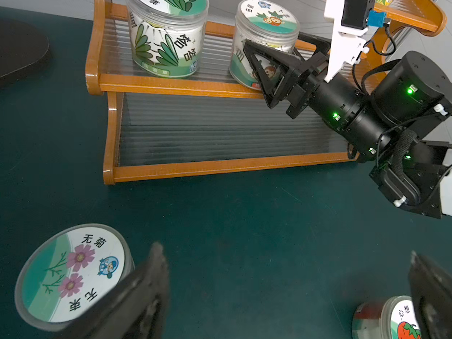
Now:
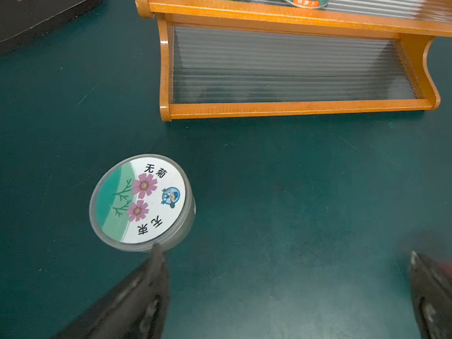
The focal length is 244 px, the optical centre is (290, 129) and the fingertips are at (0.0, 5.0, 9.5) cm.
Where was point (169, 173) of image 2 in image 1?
[108, 242]
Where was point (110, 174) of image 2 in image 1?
[43, 249]
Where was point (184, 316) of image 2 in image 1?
out of view
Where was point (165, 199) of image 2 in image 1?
[102, 269]
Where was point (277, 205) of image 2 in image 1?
[221, 262]
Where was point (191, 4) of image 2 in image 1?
[141, 83]
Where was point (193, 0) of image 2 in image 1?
[142, 79]
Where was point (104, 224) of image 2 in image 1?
[32, 304]
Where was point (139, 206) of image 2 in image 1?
[73, 280]
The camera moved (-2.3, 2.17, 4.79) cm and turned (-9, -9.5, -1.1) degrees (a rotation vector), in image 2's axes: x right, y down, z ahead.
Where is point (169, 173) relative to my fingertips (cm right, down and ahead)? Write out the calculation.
Same point in image 1: (108, 242)
Lens distortion: small, but non-square pixels can throw off triangulation
Depth ≈ 24.3 cm
Right of the camera ≈ -12.0 cm
Down from the camera ≈ 4.1 cm
Offset = (right, down, depth) − fingertips = (-12.0, 4.1, 24.3) − (0.0, 5.0, 9.5) = (-12.0, -0.9, 14.8) cm
Between the fingers? no
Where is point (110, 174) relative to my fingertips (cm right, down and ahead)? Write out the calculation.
Same point in image 1: (43, 249)
Lens distortion: small, but non-square pixels can throw off triangulation
Depth ≈ 23.0 cm
Right of the camera ≈ -16.9 cm
Down from the camera ≈ 4.0 cm
Offset = (right, down, depth) − fingertips = (-16.9, 4.0, 23.0) − (0.0, 5.0, 9.5) = (-16.9, -1.0, 13.5) cm
Between the fingers? no
